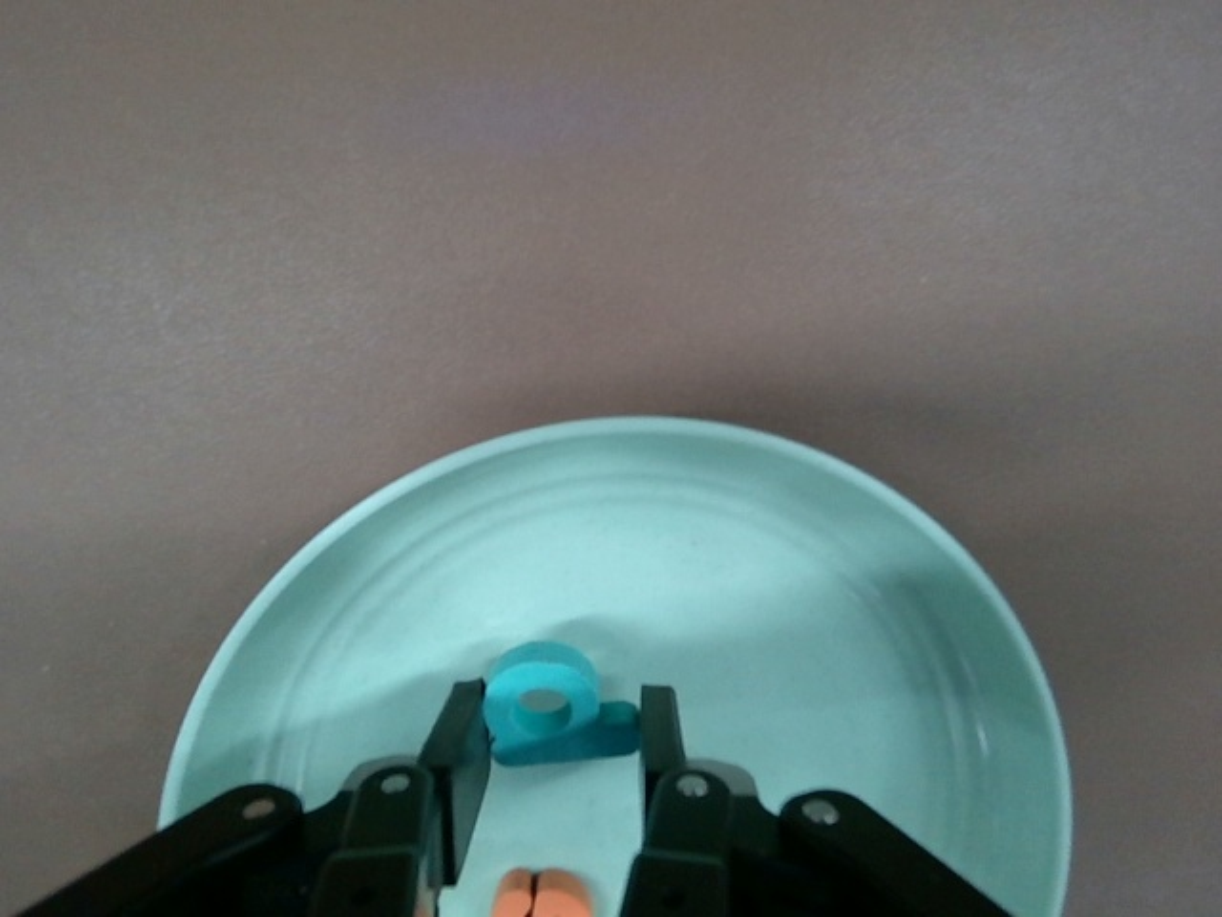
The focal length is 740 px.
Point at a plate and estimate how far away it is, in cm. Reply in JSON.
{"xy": [718, 562], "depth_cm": 17.5}
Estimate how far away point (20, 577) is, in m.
0.17
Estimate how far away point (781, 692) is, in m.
0.18
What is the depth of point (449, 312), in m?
0.17
